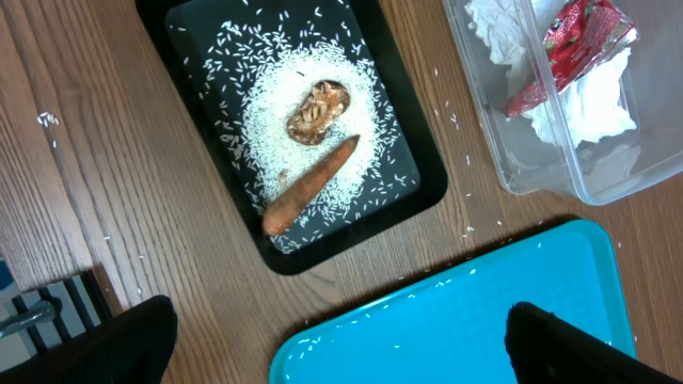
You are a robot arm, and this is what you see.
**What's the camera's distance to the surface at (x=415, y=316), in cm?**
38cm from the camera.

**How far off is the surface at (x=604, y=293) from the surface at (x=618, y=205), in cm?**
Close to 11cm.

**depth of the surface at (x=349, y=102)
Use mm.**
The depth is 332mm.

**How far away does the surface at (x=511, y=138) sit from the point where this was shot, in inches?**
I'd say 15in.

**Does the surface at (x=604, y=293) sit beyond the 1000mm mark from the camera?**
no

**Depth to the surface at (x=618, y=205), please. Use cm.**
42cm from the camera.

